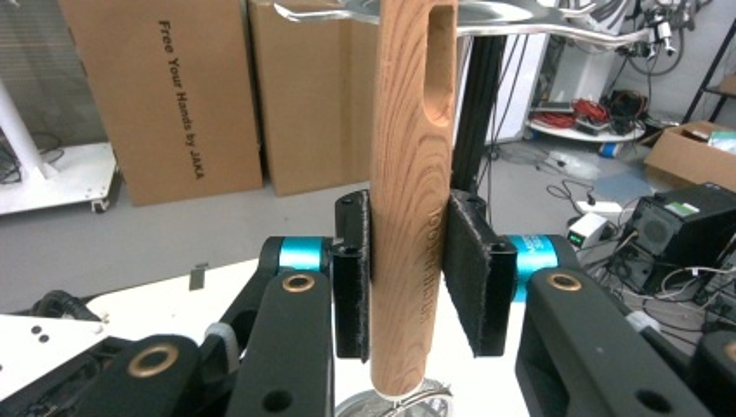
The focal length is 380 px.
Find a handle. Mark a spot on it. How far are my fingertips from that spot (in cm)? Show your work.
Where the fingertips would meet: pixel (398, 229), depth ≈ 11.2 cm
Handle: pixel (415, 82), depth ≈ 8.4 cm
Forward = object depth − fingertip depth = 8.4 − 11.2 = -2.8 cm
Right of the fingertips ≈ 0.2 cm
Down from the fingertips ≈ -3.4 cm
Straight-line distance = √(forward² + right² + down²) = √((-2.8)² + 0.2² + (-3.4)²) = 4.4 cm
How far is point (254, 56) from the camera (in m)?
1.65
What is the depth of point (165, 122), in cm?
162.5
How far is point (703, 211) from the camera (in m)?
1.35
